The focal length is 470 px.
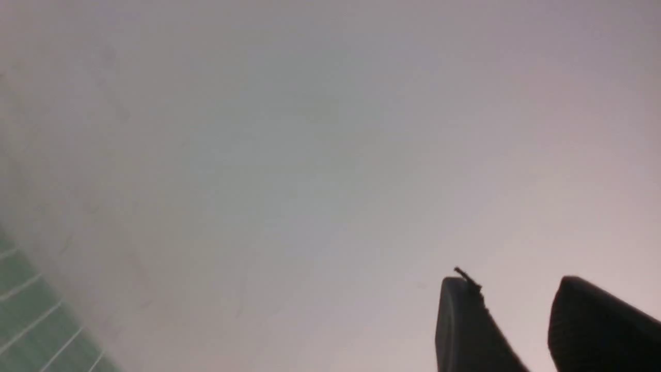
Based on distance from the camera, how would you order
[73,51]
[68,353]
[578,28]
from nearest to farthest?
[578,28] < [73,51] < [68,353]

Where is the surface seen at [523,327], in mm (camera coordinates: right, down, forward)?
(224, 159, 551)

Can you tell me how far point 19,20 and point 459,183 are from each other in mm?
508

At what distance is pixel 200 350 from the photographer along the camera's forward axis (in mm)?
637

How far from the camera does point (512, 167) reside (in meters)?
0.48

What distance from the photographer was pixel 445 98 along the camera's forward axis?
0.46 meters

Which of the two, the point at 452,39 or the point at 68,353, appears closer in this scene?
the point at 452,39

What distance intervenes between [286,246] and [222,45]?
0.24 meters

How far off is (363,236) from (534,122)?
215 millimetres

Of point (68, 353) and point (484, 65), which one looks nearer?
point (484, 65)

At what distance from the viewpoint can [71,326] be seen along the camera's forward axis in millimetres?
679

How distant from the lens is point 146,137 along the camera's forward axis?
53.4cm

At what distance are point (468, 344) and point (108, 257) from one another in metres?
0.61

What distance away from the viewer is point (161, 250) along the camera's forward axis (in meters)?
0.59

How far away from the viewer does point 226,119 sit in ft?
1.67

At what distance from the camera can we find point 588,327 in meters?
0.10

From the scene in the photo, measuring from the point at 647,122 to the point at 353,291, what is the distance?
0.35 meters

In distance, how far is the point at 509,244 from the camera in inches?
20.19

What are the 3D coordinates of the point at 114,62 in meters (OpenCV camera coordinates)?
(-0.237, -0.140, 0.507)

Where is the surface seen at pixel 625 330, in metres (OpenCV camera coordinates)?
(0.057, 0.027, 0.091)

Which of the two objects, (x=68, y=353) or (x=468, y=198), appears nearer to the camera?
(x=468, y=198)

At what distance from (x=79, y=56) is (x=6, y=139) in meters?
0.16

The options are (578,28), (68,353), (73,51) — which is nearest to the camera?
(578,28)
